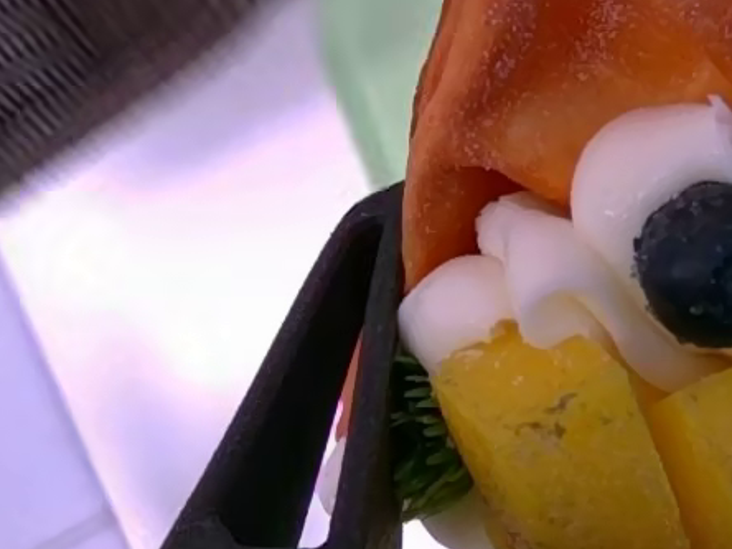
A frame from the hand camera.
[request] The spot at pixel (203,548) to the cake wedge at (671,157), how far? Use a full sentence.
[reply] A string stretched from the spot at pixel (203,548) to the cake wedge at (671,157) would measure 0.049 m.
[request] Estimate the distance between the camera and the spot at pixel (203,548). Use a full sentence.
[reply] The range from the camera to the spot at pixel (203,548) is 0.087 m.
[request] Compute the depth difference, the spot at pixel (149,488) minus the spot at pixel (681,0). Use a full sentence.
[reply] The extra depth of the spot at pixel (149,488) over the spot at pixel (681,0) is 0.647 m.
[request] Which one is more in the foreground, the cake wedge at (671,157) or the spot at pixel (33,173)? Use a full sentence.
[reply] Between the cake wedge at (671,157) and the spot at pixel (33,173), the one that comes first in depth is the cake wedge at (671,157).
